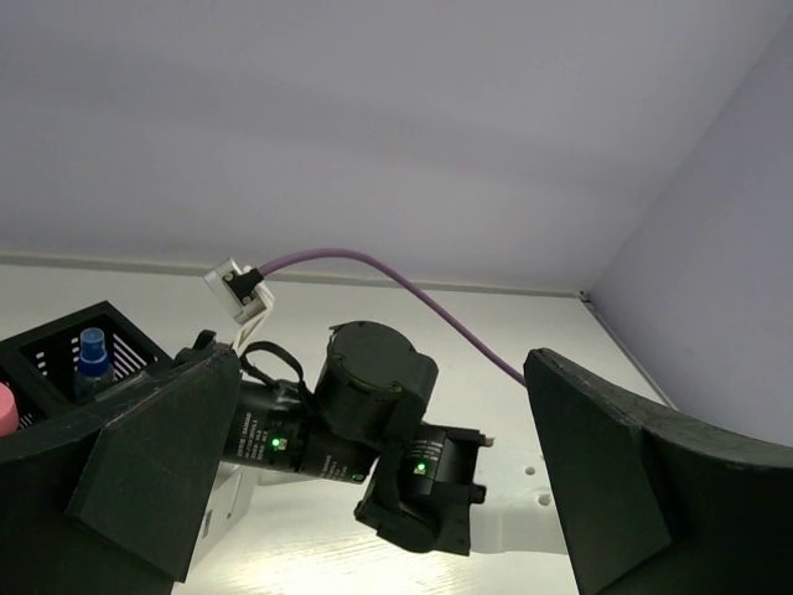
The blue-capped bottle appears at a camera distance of 16.1 inches.
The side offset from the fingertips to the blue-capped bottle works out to 10.0 inches left.
